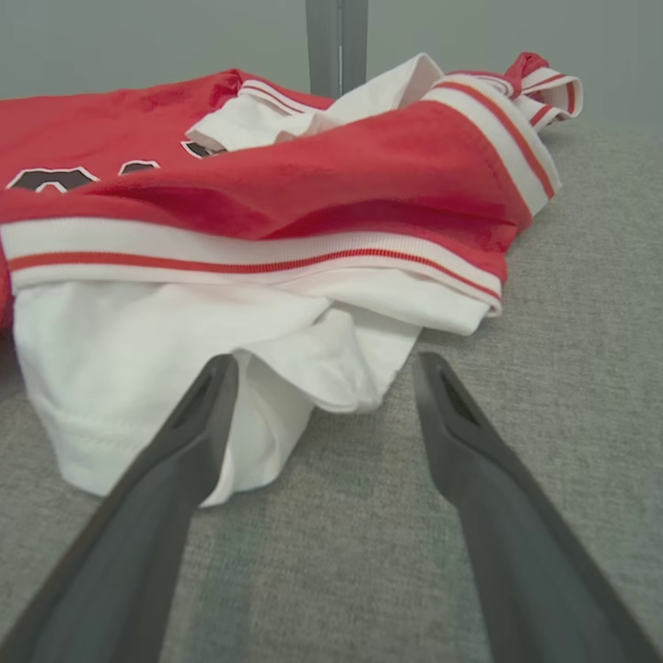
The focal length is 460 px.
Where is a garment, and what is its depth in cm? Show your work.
Pixel: (282, 254)
Endpoints: (28, 386), (548, 154)
Size in pixels = sqrt((548 - 28)^2 + (386 - 154)^2) = 569 px
True size: about 18.3 cm
Depth = focal length * true size / size in pixels = 460 * 18.3 / 569 = 14.8 cm
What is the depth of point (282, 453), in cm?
11.9
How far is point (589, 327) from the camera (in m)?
0.15
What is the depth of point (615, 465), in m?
0.12
